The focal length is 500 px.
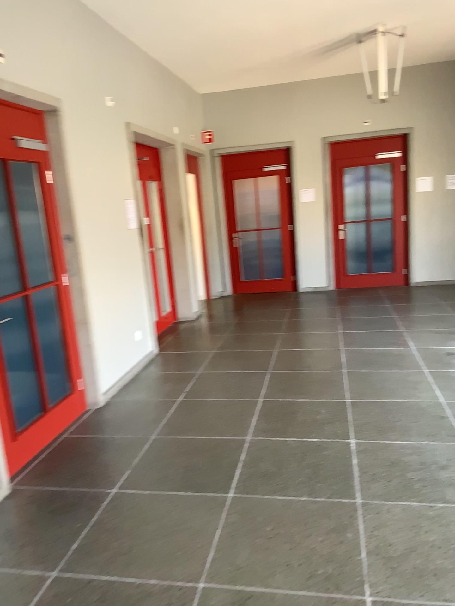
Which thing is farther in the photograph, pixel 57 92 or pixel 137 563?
pixel 57 92

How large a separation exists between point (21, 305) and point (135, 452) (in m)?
1.26

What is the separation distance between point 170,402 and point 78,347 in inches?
34.5

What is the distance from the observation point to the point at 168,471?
307 centimetres

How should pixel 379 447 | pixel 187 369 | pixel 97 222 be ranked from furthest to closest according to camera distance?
1. pixel 187 369
2. pixel 97 222
3. pixel 379 447

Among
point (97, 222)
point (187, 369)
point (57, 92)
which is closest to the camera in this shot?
point (57, 92)

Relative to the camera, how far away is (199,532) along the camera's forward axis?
248cm

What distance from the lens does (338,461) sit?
9.99ft

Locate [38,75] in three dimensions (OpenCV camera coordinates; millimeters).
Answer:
(-1385, -1623, 3705)

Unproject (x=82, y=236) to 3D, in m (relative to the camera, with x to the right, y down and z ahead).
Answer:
(-1.23, -0.51, 4.30)

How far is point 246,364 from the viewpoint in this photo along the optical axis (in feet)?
16.3

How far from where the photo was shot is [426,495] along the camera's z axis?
2658 mm

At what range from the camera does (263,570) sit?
7.23 feet

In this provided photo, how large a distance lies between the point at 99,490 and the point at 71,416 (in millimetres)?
1157

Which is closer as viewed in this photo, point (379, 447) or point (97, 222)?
point (379, 447)

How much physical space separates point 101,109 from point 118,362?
7.93 ft

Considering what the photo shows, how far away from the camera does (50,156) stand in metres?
3.87

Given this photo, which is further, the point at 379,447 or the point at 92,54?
the point at 92,54

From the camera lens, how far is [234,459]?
3.16 m

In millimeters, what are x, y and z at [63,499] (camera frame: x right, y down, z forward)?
(-920, 1151, 2854)

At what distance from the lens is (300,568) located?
2.20 meters

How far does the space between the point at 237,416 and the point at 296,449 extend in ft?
2.22

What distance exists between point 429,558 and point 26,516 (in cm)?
204
